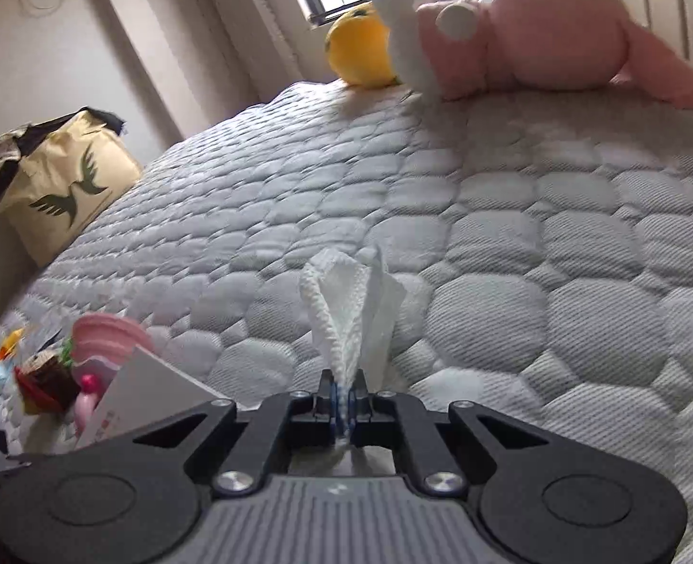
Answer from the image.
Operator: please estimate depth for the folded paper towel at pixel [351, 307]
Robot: 13.7 cm
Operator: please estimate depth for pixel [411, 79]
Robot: 48.3 cm
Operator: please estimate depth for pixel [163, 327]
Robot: 30.2 cm
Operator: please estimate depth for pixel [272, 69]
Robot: 184.1 cm
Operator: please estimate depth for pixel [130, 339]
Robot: 23.7 cm
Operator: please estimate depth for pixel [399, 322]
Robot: 20.9 cm
